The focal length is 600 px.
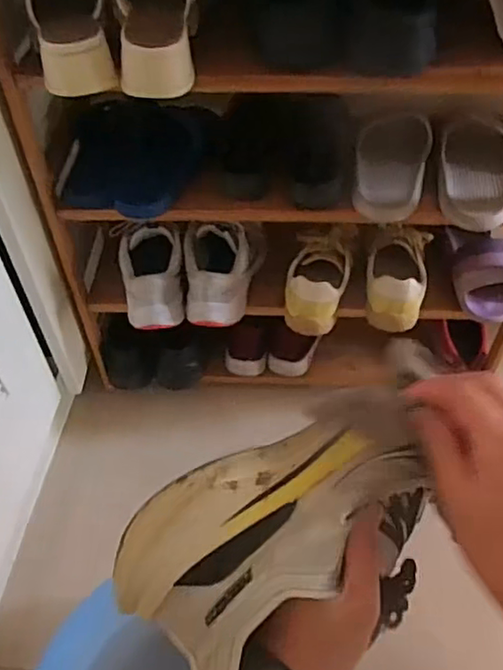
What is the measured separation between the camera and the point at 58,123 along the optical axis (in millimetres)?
845

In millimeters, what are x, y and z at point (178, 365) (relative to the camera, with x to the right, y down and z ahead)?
(-127, 53, 1056)

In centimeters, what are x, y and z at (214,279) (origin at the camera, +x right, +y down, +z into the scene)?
(-5.2, -7.8, 84.9)

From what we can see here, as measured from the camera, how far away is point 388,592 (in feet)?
1.156

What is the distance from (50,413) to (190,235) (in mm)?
367

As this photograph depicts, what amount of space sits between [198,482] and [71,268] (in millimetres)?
643

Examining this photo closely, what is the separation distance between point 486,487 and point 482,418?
36 mm

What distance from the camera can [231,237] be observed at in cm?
88.2

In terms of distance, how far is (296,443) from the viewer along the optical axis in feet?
1.224

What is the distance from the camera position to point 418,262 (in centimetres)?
88.6

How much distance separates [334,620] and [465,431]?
0.405ft

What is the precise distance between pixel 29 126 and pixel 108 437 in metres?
0.539

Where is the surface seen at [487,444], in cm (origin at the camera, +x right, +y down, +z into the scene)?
(12.5, 5.8, 31.8)

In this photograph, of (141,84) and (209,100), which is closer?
(141,84)

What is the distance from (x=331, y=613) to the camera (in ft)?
1.050

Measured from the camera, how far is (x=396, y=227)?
94.0cm

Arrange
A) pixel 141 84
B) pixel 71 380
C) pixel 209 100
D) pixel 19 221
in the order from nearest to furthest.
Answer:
pixel 141 84
pixel 19 221
pixel 209 100
pixel 71 380

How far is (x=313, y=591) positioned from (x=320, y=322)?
0.573 meters

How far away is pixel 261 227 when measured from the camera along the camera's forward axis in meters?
0.994

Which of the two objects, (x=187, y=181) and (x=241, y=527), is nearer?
(x=241, y=527)

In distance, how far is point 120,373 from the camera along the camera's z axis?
1.058 meters

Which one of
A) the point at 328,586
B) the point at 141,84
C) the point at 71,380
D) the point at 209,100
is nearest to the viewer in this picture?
the point at 328,586

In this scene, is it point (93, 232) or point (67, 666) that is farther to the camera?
point (93, 232)
